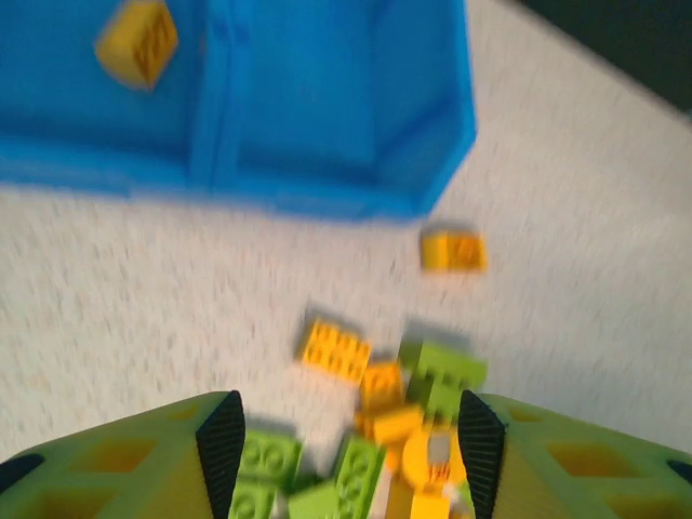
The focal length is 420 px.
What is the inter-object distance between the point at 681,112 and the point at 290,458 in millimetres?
684

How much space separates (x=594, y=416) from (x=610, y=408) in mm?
27

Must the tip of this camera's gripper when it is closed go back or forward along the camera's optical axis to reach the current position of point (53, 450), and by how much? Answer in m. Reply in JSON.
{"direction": "back", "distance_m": 0.029}

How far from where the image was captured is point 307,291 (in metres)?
0.32

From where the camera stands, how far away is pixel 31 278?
0.809ft

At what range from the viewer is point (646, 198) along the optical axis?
52.1 cm

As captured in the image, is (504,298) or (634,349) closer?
(504,298)

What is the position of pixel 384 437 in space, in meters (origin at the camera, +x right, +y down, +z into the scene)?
(0.026, 0.122, 0.286)

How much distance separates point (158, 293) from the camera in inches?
10.77

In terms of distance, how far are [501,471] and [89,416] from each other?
0.838 feet

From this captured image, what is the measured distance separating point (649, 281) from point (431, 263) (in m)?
0.32

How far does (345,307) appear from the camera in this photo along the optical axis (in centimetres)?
32.6

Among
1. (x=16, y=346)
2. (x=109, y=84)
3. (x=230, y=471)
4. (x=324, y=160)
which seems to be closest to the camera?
(x=230, y=471)

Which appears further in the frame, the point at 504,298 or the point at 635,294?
the point at 635,294

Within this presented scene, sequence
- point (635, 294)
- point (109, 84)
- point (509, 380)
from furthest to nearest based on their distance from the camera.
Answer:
1. point (635, 294)
2. point (509, 380)
3. point (109, 84)

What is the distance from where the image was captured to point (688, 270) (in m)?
0.53

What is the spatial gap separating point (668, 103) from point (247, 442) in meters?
0.68

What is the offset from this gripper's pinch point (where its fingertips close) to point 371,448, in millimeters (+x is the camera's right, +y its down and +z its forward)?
(17, 102, 208)

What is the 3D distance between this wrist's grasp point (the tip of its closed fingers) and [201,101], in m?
0.18

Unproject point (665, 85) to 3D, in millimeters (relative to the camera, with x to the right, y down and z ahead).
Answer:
(421, -228, 548)

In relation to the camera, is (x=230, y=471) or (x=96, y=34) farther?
(x=96, y=34)

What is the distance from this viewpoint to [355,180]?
0.35 metres

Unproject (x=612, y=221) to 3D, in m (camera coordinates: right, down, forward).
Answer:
(0.309, -0.044, 0.484)

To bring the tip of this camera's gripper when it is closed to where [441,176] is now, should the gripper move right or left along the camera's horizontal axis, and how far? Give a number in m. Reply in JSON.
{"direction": "right", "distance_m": 0.062}

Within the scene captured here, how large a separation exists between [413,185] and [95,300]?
0.22 metres

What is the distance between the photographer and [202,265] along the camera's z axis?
11.35 inches

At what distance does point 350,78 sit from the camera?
14.25 inches
